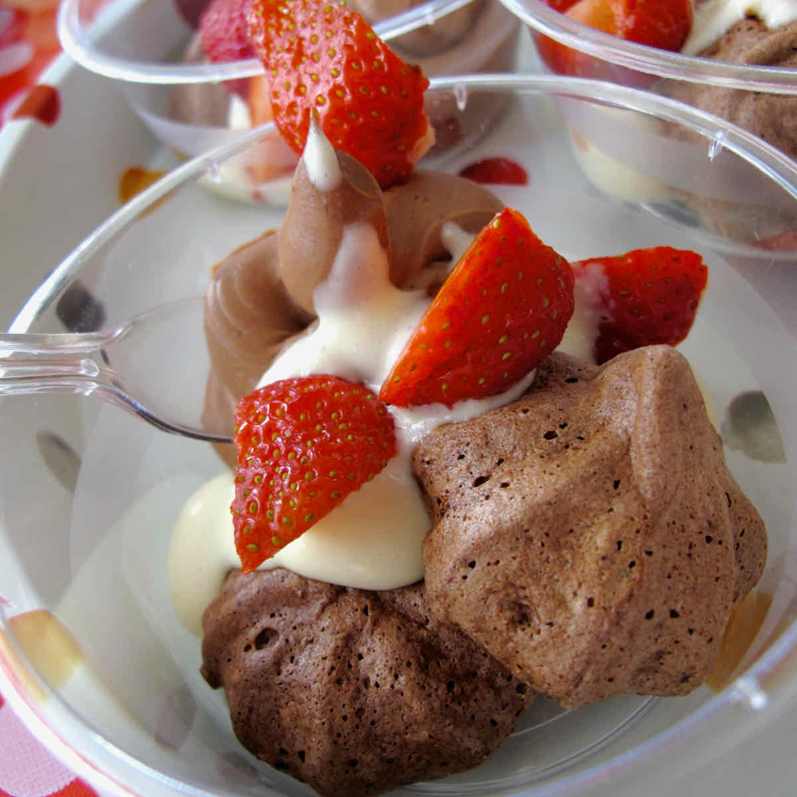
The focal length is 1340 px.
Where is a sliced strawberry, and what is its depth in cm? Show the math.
Location: (486, 319)
Endpoints: (410, 406), (548, 246)
Span in pixels = √((548 − 410)² + (406 − 246)²) = 211 px
Real span ≈ 2.5 cm
Depth = focal length × real span ÷ span in pixels = 1340 × 2.5 ÷ 211 = 15.9 cm
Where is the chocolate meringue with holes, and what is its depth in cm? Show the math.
Location: (591, 531)
Endpoints: (540, 365), (645, 693)
Span in pixels = √((645 − 540)² + (693 − 365)²) = 344 px
Real span ≈ 3.9 cm
Depth = focal length × real span ÷ span in pixels = 1340 × 3.9 ÷ 344 = 15.2 cm
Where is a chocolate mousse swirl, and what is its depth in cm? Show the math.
Location: (307, 256)
Endpoints: (210, 347), (458, 177)
Span in pixels = √((458 − 210)² + (347 − 177)²) = 301 px
Real span ≈ 4.1 cm
Depth = focal length × real span ÷ span in pixels = 1340 × 4.1 ÷ 301 = 18.3 cm
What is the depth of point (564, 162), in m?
0.22
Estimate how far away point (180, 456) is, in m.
0.20
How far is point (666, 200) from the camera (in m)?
0.21
